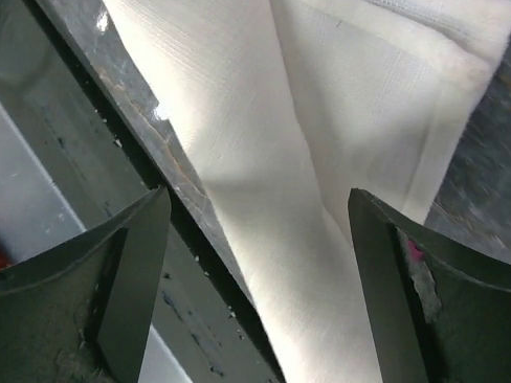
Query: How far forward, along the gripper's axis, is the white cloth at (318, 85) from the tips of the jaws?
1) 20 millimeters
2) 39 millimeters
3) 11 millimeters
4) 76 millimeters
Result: 2
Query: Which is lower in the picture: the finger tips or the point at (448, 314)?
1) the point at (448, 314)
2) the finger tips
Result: 1
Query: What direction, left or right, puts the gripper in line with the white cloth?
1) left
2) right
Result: 2
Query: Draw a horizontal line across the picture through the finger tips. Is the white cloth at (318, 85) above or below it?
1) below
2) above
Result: 2
